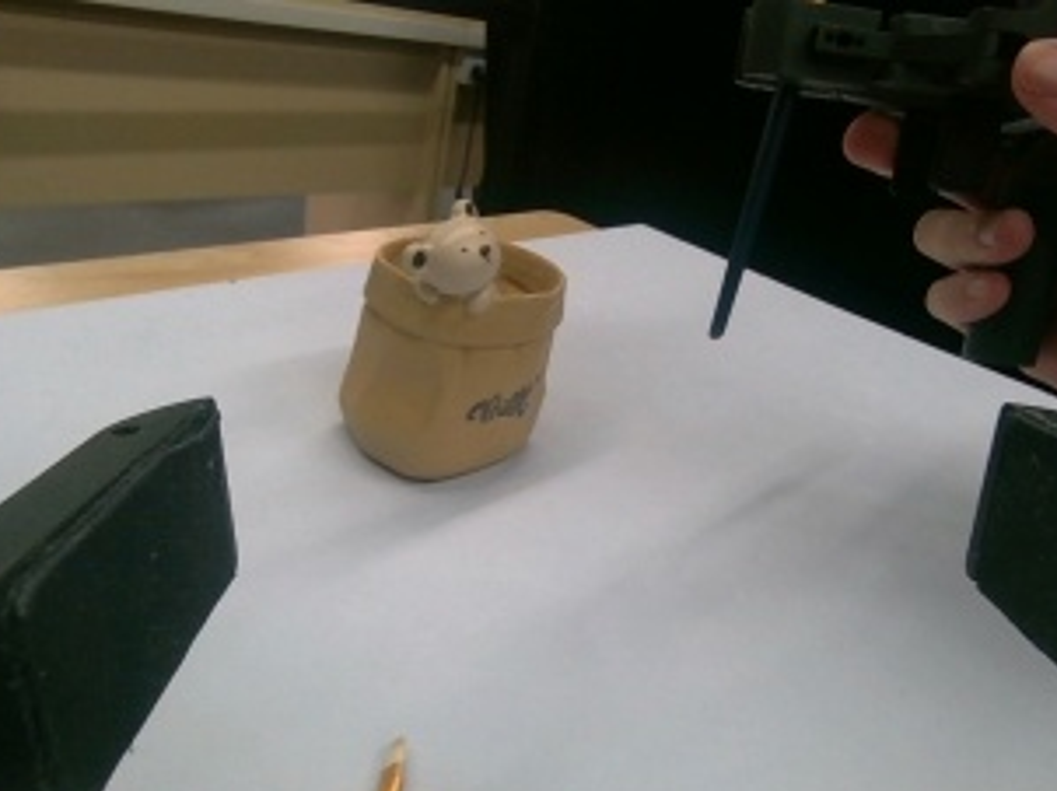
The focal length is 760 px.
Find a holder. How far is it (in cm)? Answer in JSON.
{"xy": [453, 369], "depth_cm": 27.5}
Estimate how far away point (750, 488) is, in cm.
34.3
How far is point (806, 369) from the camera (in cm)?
47.2
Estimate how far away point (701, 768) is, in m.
0.210
